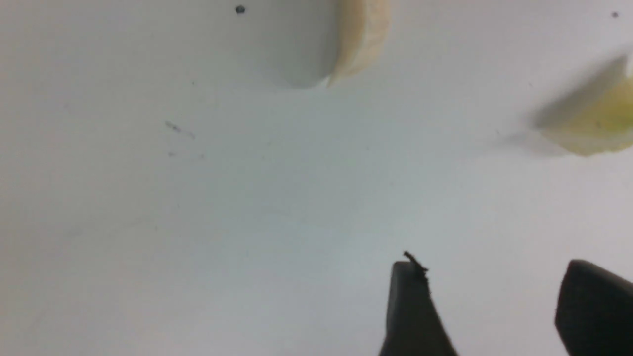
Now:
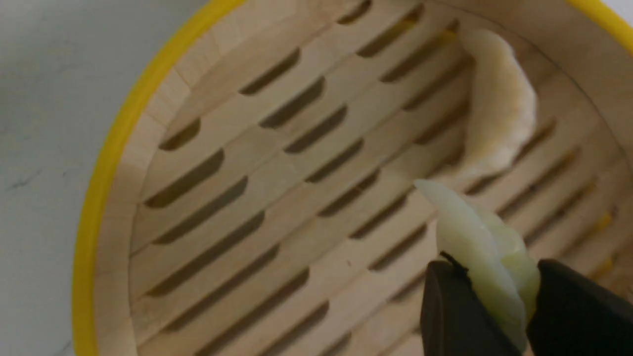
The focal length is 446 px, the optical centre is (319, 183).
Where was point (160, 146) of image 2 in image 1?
out of view
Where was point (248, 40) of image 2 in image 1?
out of view
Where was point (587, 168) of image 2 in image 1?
out of view
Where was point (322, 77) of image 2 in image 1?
out of view
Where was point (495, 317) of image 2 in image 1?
on the gripper
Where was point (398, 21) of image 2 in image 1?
out of view
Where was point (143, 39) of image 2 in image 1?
out of view
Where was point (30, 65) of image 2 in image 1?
out of view
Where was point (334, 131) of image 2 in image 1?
out of view
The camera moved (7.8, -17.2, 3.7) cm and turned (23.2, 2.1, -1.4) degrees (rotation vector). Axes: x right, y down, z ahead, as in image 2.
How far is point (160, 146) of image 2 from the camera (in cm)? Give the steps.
Same point in image 1: out of view, so can't triangulate
Depth: about 17.1 cm
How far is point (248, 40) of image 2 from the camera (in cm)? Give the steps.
Same point in image 1: out of view, so can't triangulate
Depth: about 17.4 cm
